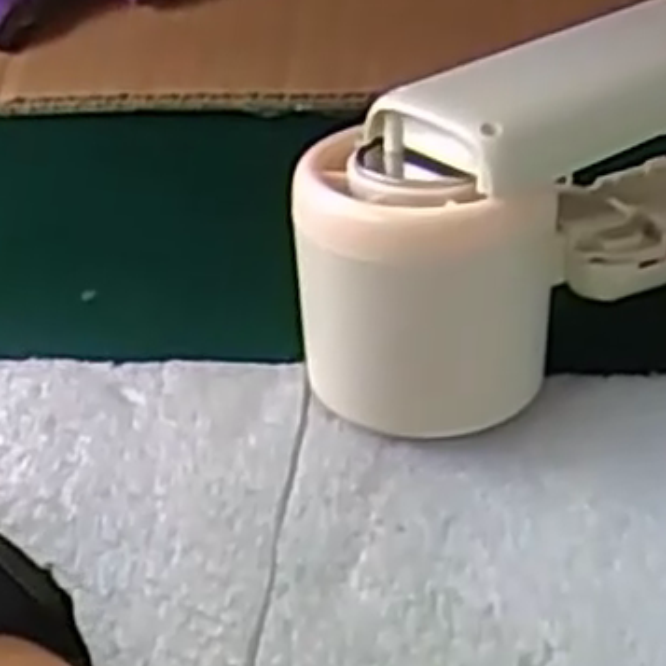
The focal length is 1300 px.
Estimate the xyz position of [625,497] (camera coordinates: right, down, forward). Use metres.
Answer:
(0.062, 0.035, 0.274)

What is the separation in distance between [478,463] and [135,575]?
7.7cm

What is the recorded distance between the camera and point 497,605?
258mm

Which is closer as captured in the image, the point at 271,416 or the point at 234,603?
the point at 234,603

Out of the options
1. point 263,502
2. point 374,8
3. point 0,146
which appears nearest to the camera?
point 263,502

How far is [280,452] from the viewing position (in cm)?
28.5

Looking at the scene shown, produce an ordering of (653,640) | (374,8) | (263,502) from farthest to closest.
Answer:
(374,8), (263,502), (653,640)

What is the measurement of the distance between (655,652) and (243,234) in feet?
0.519

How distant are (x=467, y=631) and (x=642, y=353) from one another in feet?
0.274

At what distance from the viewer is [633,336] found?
30.1 cm

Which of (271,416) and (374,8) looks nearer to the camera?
(271,416)

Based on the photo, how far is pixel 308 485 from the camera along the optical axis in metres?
0.278

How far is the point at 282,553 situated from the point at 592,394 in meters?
0.082

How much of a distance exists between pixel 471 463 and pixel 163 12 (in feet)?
0.647

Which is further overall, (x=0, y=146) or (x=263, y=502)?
(x=0, y=146)

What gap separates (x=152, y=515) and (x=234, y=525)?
0.017 meters

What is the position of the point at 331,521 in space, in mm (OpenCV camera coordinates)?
(0, 40, 273)

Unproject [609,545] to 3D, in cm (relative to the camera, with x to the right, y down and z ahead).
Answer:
(5.7, 4.4, 26.6)

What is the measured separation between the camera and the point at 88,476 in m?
0.282

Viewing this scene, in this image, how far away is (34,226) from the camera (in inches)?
14.36

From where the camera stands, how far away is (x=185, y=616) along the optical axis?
0.258m

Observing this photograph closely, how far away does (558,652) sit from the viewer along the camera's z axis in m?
0.251

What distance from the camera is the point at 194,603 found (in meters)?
0.260
